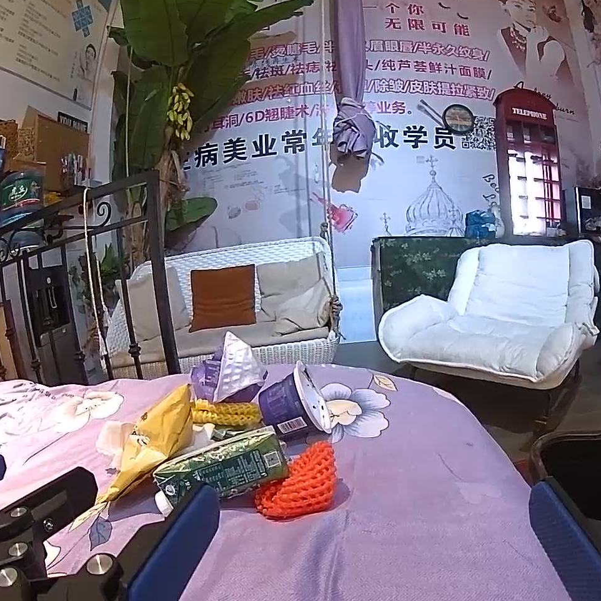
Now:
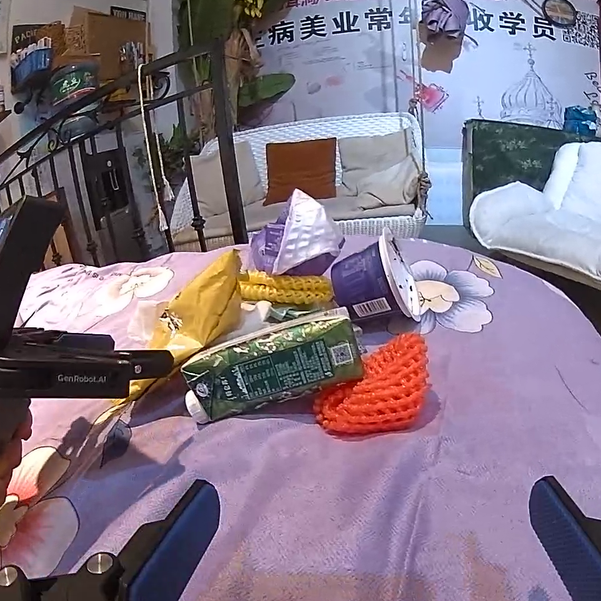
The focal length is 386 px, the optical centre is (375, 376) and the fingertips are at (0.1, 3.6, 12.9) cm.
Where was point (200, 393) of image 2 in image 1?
[169, 493]
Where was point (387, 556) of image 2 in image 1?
[317, 585]
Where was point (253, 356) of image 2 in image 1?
[208, 464]
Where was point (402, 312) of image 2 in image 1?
[316, 427]
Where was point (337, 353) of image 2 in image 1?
[269, 458]
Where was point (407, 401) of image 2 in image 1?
[322, 488]
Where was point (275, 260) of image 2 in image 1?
[215, 391]
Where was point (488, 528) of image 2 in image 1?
[386, 564]
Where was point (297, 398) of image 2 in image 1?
[242, 495]
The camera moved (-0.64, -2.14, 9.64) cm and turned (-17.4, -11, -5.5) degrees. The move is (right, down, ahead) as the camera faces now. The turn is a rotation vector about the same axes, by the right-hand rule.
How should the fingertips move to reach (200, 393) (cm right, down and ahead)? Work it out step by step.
Match in image 1: (169, 493)
Lens distortion: too large to triangulate
Depth by eye ≈ 25.2 cm
Right of the camera ≈ -12.3 cm
Down from the camera ≈ 1.2 cm
From the fingertips = (right, down, depth) − fingertips = (-12.3, 1.2, 25.2) − (0.1, 3.6, 12.9) = (-12.4, -2.4, 12.3) cm
Would closing now pinch that exact spot? no
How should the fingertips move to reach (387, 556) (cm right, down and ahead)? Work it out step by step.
Match in image 1: (317, 585)
Lens distortion: too large to triangulate
Depth by eye ≈ 16.6 cm
Right of the camera ≈ 0.6 cm
Down from the camera ≈ 8.4 cm
From the fingertips = (right, down, depth) − fingertips = (0.6, 8.4, 16.6) − (0.1, 3.6, 12.9) = (0.5, 4.8, 3.7) cm
Would closing now pinch that exact spot? no
